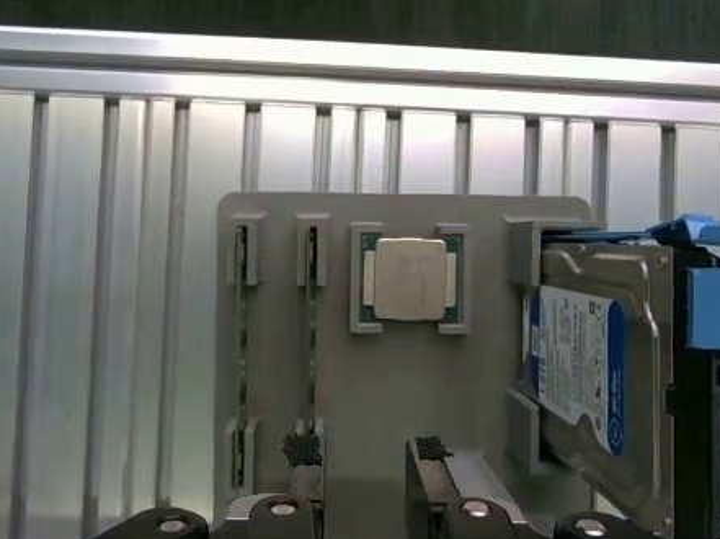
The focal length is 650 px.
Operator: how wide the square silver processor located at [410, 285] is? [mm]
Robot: 39 millimetres
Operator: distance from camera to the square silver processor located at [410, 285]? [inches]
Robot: 13.4 inches
